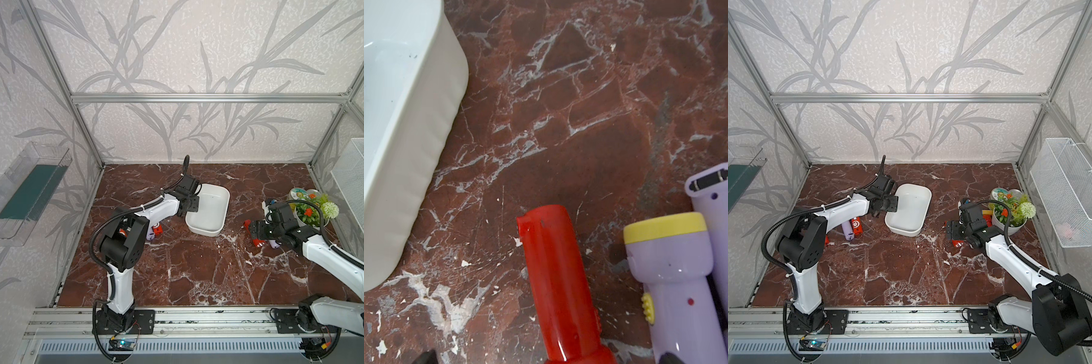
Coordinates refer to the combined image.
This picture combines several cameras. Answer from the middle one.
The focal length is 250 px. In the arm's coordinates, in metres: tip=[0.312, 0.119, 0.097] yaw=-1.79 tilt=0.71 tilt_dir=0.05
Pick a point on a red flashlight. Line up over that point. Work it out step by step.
Red flashlight: at (562, 303)
Where the gripper would land: (566, 332)
Gap right in the image ≈ -0.001 m
Gap up in the image ≈ 0.015 m
Image right, in the arm's axes = (cos(yaw), sin(yaw)) = (cos(-1.79), sin(-1.79)) = (-0.217, -0.976)
Image up, in the arm's axes = (-sin(yaw), cos(yaw)) = (0.976, -0.217)
Move = gap right · image right + gap up · image up = -0.001 · (-0.217, -0.976) + 0.015 · (0.976, -0.217) = (0.015, -0.002) m
New position = tip + move = (0.312, 0.119) + (0.015, -0.002) = (0.327, 0.117) m
Distance to move = √(0.015² + (-0.002)²) = 0.015 m
Already lined up (within 0.02 m)? 0.015 < 0.02, so yes
